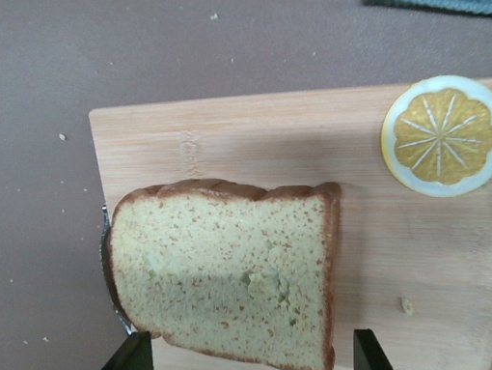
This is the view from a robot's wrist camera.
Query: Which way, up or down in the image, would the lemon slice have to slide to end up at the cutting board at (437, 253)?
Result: down
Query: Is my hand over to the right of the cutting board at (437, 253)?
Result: no
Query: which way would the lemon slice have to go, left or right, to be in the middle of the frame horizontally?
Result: left
